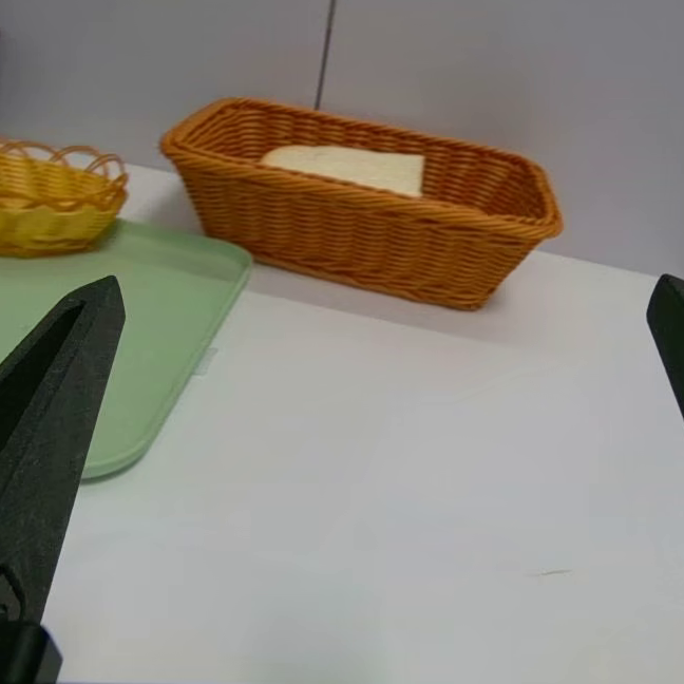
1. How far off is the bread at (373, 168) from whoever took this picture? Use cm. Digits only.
56.7
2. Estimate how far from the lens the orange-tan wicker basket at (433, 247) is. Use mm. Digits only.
480
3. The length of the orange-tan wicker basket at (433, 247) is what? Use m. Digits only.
0.253
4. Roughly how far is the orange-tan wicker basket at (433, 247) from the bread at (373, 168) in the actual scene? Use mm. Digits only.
121
